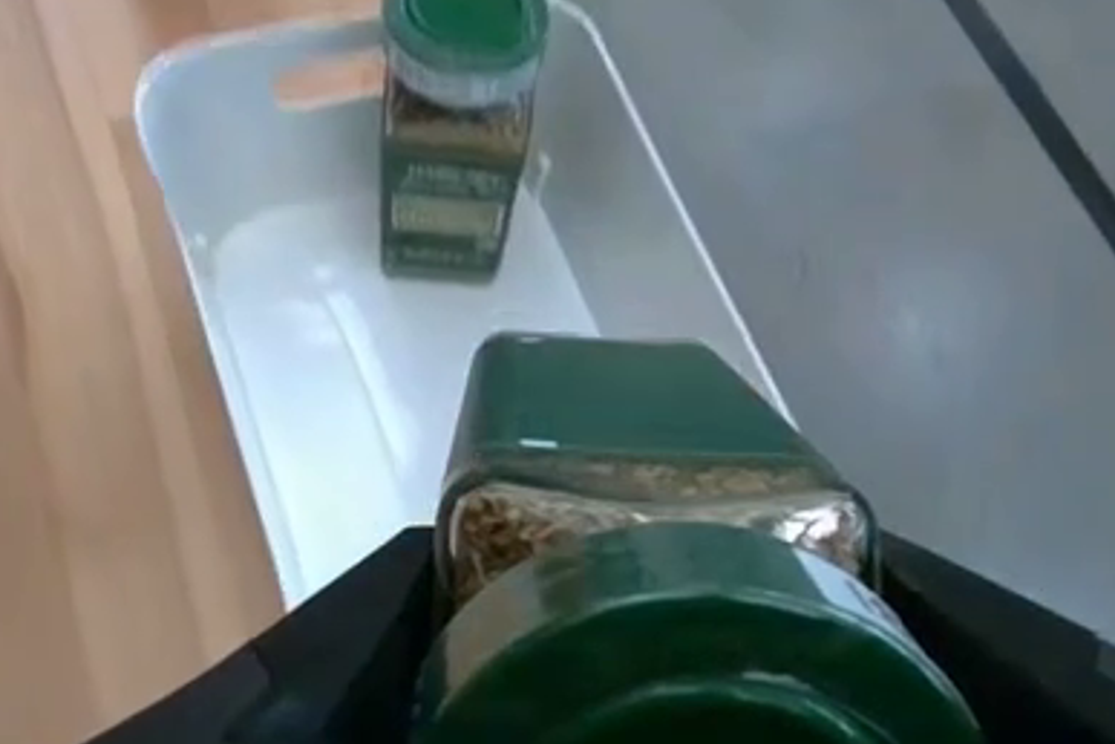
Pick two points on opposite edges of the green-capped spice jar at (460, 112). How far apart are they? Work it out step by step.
Physical size: about 4.1 cm
Edges: (385, 111), (532, 113)
Size in the image = sqrt((532 - 385)^2 + (113 - 111)^2) = 147 px
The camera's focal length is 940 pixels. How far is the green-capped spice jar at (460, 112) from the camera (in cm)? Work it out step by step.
Distance from the camera = focal length * physical size / size in the image = 940 * 4.1 / 147 = 26.2 cm
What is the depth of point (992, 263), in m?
1.466
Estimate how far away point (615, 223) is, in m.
0.307
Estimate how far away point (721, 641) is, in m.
0.064
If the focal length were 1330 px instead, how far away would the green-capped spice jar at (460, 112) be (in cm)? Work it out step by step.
Distance from the camera = focal length * physical size / size in the image = 1330 * 4.1 / 147 = 37.1 cm
